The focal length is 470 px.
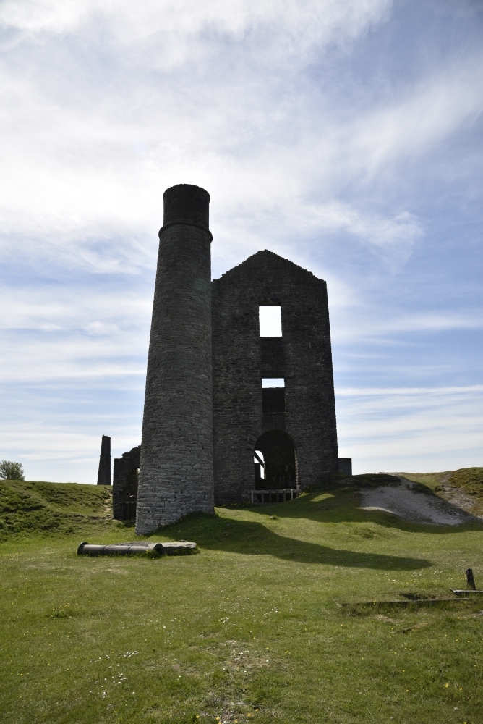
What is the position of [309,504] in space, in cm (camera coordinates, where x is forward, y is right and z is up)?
(2488, 358, -745)

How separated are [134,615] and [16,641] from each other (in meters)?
1.89

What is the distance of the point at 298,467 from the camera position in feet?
97.8

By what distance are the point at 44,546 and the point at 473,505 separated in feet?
64.8

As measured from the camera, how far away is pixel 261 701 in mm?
5465

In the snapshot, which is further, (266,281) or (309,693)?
(266,281)

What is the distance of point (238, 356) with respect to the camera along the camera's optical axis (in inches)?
1236

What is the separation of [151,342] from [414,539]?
13671 mm

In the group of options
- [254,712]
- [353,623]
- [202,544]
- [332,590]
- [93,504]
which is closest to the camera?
[254,712]

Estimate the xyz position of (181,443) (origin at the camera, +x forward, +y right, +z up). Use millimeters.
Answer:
(20203, -2572, -3465)

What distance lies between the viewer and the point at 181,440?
20219 mm

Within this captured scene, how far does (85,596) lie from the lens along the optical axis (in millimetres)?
9477

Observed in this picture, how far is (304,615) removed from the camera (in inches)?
313

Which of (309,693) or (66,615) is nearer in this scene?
(309,693)

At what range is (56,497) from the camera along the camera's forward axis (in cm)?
2617

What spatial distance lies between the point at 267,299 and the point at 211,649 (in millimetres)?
27107

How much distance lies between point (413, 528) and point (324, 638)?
13.7 metres

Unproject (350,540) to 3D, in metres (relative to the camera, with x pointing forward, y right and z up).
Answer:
(16.39, 3.76, -6.16)

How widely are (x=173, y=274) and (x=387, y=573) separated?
15.9 m

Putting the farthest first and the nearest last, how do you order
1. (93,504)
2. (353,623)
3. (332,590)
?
1. (93,504)
2. (332,590)
3. (353,623)

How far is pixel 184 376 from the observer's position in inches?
826

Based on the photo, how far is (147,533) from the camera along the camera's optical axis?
1947 centimetres
